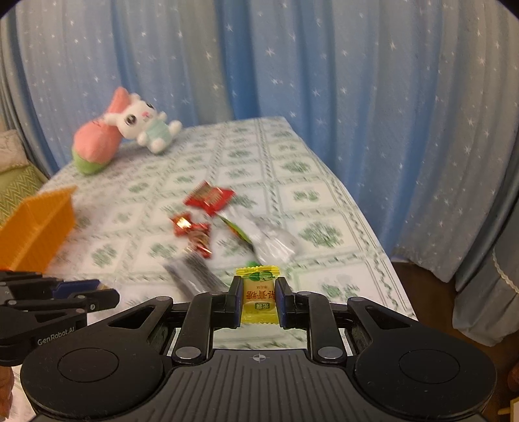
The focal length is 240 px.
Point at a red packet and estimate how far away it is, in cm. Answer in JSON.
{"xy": [210, 198], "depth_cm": 33.9}
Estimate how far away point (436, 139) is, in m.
0.706
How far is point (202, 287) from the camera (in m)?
0.226
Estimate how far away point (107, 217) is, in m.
0.372
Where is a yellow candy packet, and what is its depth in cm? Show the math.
Pixel: (258, 279)
Opposite edges: (256, 323), (257, 266)
Span in pixels = sqrt((257 - 256)^2 + (323 - 266)^2) = 57 px
Actual span ≈ 3.3 cm
Depth = focal length * actual span / span in pixels = 240 * 3.3 / 57 = 13.9 cm
